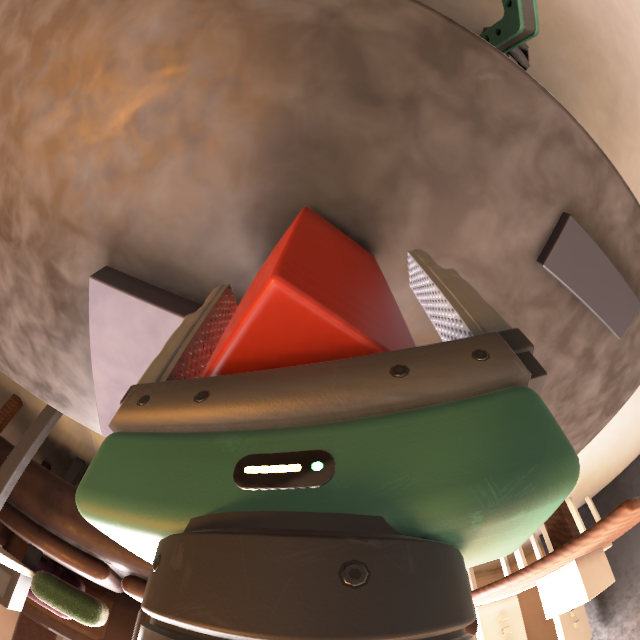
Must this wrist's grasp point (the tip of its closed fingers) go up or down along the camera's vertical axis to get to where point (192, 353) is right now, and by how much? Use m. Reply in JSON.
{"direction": "down", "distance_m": 0.037}

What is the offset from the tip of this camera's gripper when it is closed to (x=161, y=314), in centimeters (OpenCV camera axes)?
(-11.5, 1.8, 1.6)

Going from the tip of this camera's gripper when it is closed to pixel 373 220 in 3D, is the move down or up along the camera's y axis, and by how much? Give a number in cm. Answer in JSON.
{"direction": "up", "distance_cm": 4.4}

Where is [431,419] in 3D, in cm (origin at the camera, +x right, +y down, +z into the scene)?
(2.1, 1.9, 5.3)

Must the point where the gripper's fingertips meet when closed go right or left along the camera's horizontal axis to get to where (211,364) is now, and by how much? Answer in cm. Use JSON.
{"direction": "left", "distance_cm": 3.4}

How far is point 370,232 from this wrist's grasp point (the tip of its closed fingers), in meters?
0.051

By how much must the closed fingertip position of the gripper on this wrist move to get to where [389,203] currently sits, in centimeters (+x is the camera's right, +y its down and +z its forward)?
(4.6, -5.4, 0.1)

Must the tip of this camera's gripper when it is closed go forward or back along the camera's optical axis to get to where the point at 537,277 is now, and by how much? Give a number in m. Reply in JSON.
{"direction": "forward", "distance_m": 0.021}

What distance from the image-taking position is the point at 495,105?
0.478ft

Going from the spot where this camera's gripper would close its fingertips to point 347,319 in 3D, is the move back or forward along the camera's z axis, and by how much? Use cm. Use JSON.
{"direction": "back", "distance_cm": 10.1}

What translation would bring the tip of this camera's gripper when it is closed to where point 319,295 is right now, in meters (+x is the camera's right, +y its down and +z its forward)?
(0.000, 0.015, -0.101)

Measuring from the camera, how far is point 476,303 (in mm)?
106

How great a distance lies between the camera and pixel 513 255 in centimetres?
19.8

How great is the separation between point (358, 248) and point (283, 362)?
0.119 m

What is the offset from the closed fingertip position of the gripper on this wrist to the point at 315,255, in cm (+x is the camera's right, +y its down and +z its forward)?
(-0.2, -0.2, -7.3)

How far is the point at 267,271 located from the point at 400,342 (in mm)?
50

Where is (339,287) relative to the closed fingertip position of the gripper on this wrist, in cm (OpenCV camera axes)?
(0.7, 1.1, -8.4)

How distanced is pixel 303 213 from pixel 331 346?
4.05 inches

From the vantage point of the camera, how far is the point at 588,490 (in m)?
1.383

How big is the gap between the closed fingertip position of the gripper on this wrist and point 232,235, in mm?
72
